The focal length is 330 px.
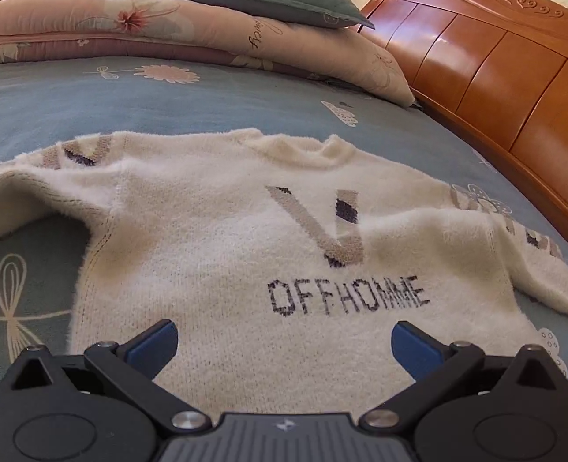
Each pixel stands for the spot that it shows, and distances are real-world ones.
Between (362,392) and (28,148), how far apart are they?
1.397 feet

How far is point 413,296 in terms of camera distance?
10.92 inches

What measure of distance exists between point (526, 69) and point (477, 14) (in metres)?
0.35

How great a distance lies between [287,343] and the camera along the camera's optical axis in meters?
0.21

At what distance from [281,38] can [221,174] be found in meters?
0.64

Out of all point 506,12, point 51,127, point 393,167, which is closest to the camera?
point 51,127

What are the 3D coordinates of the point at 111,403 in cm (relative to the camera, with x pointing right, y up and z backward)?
(-3.8, -3.7, -5.8)

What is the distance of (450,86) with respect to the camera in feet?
3.20

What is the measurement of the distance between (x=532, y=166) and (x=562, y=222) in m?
0.19

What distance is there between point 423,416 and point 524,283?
1.336 ft

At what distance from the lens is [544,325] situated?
1.049 feet

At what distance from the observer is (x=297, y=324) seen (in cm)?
22.1

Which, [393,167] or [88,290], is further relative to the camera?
[393,167]

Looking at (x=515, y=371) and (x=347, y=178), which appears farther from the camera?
(x=347, y=178)

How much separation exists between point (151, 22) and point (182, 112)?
1.325 feet

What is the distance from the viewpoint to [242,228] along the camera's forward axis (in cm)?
28.5

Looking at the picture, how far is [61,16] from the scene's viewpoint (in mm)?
534

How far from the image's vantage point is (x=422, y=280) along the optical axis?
11.70 inches

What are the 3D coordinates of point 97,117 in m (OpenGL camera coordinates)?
(-0.261, 0.161, -0.388)

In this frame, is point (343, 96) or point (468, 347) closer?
point (468, 347)

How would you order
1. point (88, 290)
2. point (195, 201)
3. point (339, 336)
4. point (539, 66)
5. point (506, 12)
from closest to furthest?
point (88, 290) < point (339, 336) < point (195, 201) < point (539, 66) < point (506, 12)

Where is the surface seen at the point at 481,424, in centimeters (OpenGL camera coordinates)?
(4.1, -3.9, -5.0)

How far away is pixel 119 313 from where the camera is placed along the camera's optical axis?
18.2 centimetres
